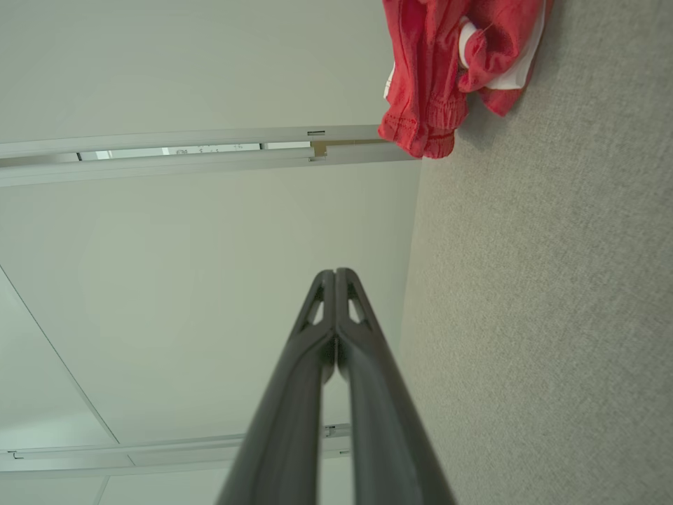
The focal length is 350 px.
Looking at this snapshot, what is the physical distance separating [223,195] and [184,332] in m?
0.405

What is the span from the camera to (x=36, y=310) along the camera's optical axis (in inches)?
31.36

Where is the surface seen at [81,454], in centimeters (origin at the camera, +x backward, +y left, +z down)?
(-111.4, 85.1, 67.6)

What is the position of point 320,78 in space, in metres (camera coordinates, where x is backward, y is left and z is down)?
(-0.638, 0.028, -0.320)

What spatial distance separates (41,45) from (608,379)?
2.700ft

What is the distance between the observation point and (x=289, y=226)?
2.551 feet

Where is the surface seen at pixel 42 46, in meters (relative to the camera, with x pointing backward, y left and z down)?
(-0.539, 0.485, -0.340)

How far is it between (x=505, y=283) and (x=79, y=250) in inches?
32.58

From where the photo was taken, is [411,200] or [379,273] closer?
[411,200]

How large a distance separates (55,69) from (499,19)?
0.705m

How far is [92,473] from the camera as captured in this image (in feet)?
3.767

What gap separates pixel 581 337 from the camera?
183 millimetres

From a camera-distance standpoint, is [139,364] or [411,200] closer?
[411,200]

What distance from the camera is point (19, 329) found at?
818 millimetres

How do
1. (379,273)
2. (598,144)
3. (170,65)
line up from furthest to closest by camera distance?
(379,273), (170,65), (598,144)

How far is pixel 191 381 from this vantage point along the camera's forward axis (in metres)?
0.998

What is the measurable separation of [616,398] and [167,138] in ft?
2.353

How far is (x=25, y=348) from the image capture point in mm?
854

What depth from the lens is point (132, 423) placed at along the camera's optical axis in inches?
42.18

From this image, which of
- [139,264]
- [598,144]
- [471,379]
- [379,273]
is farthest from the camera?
[379,273]

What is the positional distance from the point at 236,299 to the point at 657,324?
32.30 inches

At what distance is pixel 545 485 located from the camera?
0.718 ft

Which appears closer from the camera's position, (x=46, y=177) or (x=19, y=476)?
(x=46, y=177)
